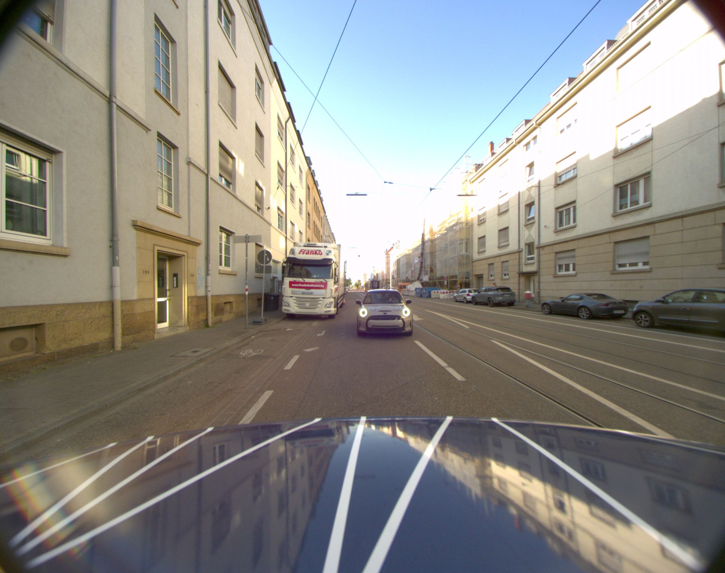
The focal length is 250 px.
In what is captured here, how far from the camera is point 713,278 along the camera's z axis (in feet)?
34.2

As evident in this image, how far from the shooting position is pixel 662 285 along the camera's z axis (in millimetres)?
12143

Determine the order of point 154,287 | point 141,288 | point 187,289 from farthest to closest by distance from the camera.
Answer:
point 187,289 → point 154,287 → point 141,288

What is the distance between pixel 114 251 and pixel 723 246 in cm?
2042

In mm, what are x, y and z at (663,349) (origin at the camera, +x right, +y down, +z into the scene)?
(7772, 1549, 6596)

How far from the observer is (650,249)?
41.5ft

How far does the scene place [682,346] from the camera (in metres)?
7.05

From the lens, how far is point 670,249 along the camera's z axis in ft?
38.9

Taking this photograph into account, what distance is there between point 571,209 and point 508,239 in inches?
282

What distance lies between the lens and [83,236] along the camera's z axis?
497cm

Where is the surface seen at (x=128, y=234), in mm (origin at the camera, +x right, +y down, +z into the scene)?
(-5517, -1275, 5970)

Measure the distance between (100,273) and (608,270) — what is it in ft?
71.4

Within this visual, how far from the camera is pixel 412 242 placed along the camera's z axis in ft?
180

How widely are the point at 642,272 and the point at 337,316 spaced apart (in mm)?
15702

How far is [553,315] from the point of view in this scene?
47.5ft

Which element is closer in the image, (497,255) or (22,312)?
(22,312)

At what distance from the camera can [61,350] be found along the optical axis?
4562 millimetres

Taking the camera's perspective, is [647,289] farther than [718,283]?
Yes

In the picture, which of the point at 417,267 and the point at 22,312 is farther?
the point at 417,267

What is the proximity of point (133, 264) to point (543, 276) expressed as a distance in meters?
23.7

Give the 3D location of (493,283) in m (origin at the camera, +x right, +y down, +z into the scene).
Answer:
(13.58, -0.65, 26.63)

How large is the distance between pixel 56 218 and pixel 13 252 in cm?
95

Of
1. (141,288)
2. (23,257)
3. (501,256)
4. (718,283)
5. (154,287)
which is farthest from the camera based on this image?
(501,256)
